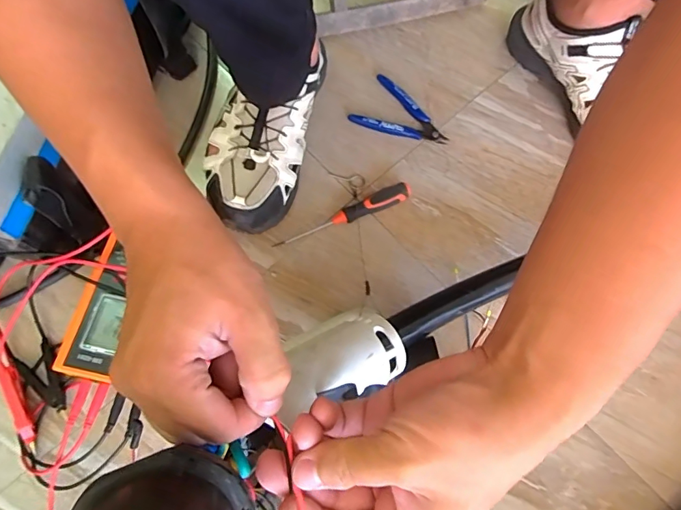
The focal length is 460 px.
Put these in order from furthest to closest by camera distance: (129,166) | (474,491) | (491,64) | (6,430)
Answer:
(491,64)
(6,430)
(129,166)
(474,491)

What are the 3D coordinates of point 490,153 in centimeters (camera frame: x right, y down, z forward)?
(18.6, -12.6, 57.2)

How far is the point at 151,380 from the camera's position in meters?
0.201

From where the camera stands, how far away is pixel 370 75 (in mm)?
605

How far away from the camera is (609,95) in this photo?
22.5 centimetres

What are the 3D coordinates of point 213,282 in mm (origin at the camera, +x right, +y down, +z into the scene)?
(-59, 13, 215)

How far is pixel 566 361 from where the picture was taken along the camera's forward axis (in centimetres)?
20.0

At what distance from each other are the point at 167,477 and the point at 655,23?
0.292 meters

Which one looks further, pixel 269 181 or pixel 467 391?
pixel 269 181

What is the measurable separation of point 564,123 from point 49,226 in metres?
0.603

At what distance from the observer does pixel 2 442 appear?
45.6 cm

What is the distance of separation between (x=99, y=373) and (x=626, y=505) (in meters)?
0.515

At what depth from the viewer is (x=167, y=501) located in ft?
0.577

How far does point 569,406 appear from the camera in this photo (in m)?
0.197

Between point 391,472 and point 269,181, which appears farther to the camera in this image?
point 269,181

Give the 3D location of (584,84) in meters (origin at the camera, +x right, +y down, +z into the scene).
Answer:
(0.282, -0.197, 0.533)

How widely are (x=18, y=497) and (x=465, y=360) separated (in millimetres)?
464

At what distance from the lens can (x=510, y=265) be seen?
464 millimetres

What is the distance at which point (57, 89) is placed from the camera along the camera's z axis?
0.735 feet

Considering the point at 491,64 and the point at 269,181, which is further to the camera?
the point at 491,64

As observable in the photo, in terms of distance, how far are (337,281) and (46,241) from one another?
0.294m

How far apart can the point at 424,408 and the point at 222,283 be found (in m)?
0.110

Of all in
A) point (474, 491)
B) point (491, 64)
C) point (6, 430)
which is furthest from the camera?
point (491, 64)
